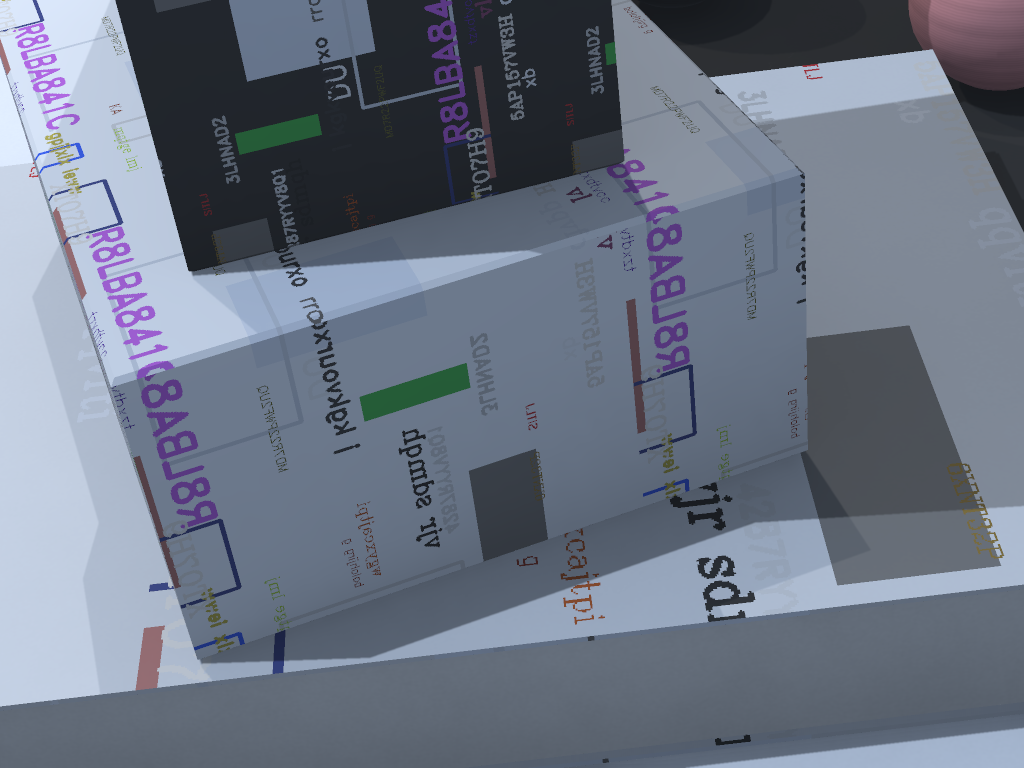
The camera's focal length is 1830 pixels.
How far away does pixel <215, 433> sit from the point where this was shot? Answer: about 25.2 centimeters
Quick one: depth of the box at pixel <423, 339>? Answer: about 25.6 centimeters
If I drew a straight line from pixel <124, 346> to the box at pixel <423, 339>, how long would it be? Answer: about 4.1 centimeters
